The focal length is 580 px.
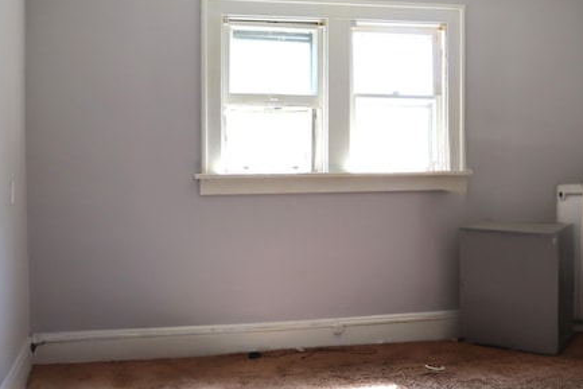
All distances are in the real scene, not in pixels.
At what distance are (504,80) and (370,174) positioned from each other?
1103 millimetres

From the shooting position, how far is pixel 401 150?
3733 mm

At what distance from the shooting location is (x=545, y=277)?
3353 mm

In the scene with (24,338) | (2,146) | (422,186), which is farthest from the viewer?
(422,186)

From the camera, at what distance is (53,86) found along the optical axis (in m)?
3.19

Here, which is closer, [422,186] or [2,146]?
[2,146]

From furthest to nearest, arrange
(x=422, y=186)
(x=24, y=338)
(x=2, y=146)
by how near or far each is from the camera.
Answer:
1. (x=422, y=186)
2. (x=24, y=338)
3. (x=2, y=146)

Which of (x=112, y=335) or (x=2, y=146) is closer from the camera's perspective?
(x=2, y=146)

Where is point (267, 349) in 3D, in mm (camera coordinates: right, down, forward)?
(-146, 921, 3480)

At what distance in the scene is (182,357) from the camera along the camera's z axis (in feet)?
11.0

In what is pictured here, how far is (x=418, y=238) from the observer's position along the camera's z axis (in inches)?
146

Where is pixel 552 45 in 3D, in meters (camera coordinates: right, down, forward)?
(1.69, -0.97, 3.88)

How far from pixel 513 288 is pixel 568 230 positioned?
20.9 inches

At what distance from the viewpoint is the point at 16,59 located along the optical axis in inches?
114

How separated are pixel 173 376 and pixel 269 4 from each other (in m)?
2.16

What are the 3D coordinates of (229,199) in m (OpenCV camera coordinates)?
(-0.37, 0.03, 3.42)

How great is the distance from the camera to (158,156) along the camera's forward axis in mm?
3326

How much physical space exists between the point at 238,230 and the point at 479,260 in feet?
4.73

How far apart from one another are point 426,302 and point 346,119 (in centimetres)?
126

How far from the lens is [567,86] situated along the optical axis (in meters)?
3.91

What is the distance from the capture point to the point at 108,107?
3.26 meters

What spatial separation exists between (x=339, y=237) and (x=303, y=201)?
32 cm

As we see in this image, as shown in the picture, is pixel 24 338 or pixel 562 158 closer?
pixel 24 338
